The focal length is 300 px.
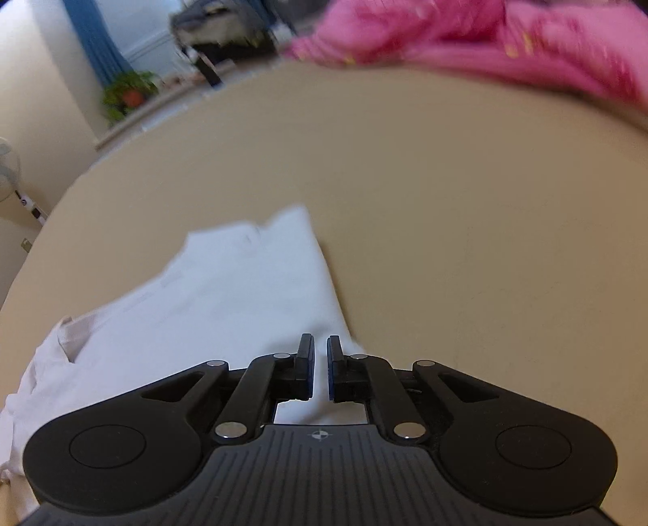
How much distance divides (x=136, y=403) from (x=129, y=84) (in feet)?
7.833

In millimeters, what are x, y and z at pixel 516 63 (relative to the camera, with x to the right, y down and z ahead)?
(381, -424, 424)

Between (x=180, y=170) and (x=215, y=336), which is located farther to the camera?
(x=180, y=170)

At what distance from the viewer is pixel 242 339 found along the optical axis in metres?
0.179

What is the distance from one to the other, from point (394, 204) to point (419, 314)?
0.127m

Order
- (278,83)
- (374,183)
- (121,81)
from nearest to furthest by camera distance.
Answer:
(374,183)
(278,83)
(121,81)

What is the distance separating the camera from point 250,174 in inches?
15.98

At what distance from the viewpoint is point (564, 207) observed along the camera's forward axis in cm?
22.8

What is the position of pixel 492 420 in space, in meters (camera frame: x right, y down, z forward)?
(0.037, 0.034, 0.057)

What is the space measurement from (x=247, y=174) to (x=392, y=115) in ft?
0.804

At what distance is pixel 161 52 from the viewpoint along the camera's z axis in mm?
1628

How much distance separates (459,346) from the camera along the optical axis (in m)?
0.178

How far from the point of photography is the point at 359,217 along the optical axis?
0.284 metres

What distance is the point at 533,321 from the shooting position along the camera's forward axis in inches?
6.80

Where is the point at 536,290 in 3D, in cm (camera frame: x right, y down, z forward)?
(15.2, 1.4, 18.7)

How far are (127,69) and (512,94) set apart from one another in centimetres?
251.2

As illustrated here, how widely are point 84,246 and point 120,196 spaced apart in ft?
0.496

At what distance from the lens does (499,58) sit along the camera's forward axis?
0.447 meters

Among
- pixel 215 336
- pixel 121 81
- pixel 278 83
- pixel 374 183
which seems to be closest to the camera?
pixel 215 336

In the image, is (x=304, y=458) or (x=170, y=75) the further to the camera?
(x=170, y=75)

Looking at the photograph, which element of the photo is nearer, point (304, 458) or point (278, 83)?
point (304, 458)

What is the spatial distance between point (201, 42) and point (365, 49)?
1.435 m

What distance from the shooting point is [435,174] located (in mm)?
304
